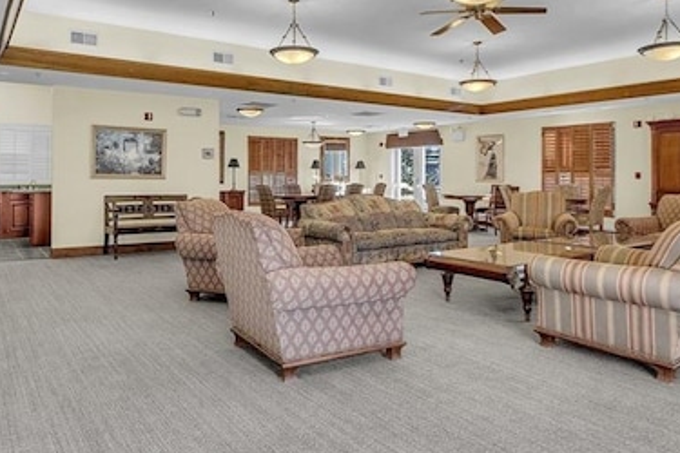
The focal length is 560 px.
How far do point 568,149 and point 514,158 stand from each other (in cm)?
136

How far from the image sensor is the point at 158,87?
803 centimetres

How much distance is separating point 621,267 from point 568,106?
23.1ft

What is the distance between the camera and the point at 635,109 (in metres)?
10.5

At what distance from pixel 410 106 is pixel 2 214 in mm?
7949

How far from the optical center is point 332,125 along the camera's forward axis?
50.1 ft

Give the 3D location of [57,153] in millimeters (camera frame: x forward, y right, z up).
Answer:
(8212, -4238, 1113)

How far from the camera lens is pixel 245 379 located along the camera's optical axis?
3.56m

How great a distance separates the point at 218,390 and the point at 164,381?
391 mm

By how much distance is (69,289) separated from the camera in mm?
6162

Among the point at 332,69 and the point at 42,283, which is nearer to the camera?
the point at 42,283

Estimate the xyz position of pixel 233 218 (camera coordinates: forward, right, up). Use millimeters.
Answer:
(3685, -707, 64)

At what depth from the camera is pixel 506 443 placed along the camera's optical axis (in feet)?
9.10

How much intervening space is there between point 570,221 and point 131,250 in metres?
6.49

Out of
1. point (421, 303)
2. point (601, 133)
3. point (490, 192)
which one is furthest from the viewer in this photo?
point (490, 192)

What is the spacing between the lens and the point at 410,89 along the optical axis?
1025cm

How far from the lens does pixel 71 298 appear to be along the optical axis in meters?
5.73

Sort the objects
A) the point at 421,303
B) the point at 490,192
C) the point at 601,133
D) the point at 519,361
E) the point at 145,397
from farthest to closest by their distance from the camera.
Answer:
the point at 490,192 > the point at 601,133 > the point at 421,303 > the point at 519,361 > the point at 145,397

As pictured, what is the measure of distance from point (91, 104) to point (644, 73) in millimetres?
8725

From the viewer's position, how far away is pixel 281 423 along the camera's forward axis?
297cm

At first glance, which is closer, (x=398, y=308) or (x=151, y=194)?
(x=398, y=308)

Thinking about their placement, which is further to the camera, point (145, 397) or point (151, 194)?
point (151, 194)

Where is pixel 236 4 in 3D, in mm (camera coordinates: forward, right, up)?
(6077, -1174, 2521)
